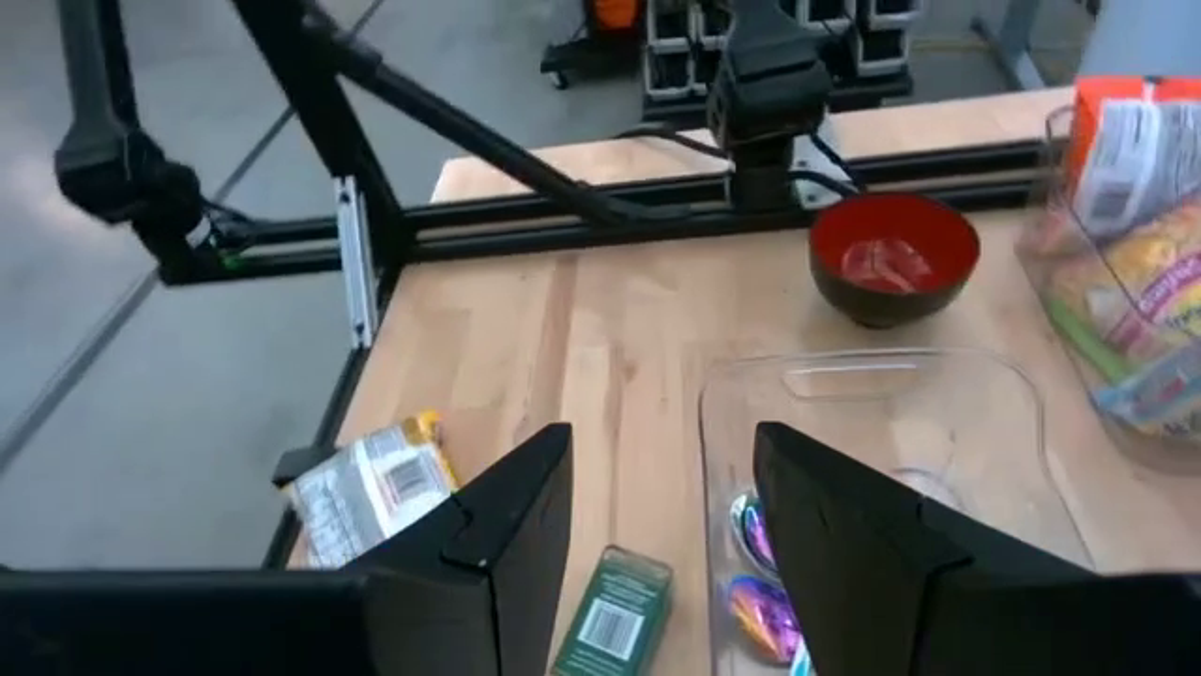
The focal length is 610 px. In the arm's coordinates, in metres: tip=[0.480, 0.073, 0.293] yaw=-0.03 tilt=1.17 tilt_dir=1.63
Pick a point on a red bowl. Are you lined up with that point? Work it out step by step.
Red bowl: pixel (892, 254)
Where the gripper would land, going straight down: below the image
Gap right in the image: about 0.171 m
Gap up in the image: about 0.317 m
Image right, in the arm's axes = (cos(yaw), sin(yaw)) = (cos(-0.03), sin(-0.03)) = (1.000, -0.030)
Image up, in the arm's axes = (-sin(yaw), cos(yaw)) = (0.030, 1.000)
Move = gap right * image right + gap up * image up = 0.171 * (1.000, -0.030) + 0.317 * (0.030, 1.000) = (0.181, 0.312) m
Target = tip + move = (0.480, 0.073) + (0.181, 0.312) = (0.661, 0.385) m
Length of the move = sqrt(0.181^2 + 0.312^2) = 0.361 m
Lined up (within 0.02 m)? 0.361 >= 0.02, so no
